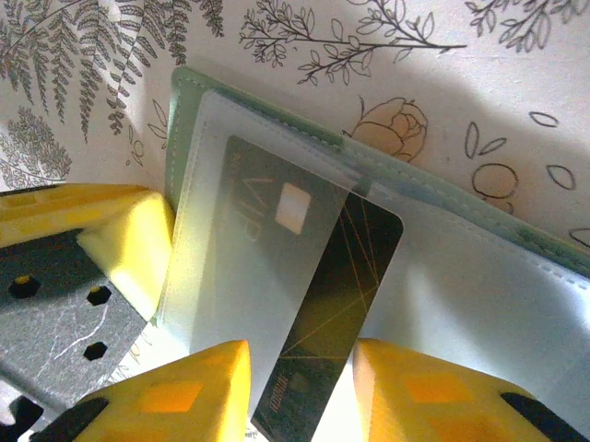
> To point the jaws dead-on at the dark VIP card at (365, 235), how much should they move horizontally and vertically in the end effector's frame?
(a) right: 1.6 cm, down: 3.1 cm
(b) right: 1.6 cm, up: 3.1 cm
b
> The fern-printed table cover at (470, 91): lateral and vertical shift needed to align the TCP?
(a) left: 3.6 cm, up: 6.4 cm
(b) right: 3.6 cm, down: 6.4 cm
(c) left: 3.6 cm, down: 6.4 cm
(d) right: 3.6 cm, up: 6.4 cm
d
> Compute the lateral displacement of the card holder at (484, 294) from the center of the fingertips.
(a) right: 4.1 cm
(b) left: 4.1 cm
a
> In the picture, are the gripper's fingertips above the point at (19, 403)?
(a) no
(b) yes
b
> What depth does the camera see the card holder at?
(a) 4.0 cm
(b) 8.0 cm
b
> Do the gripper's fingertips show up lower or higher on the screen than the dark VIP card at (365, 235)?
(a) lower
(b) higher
a
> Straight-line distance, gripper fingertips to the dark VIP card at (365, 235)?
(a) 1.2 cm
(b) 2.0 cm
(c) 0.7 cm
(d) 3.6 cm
d
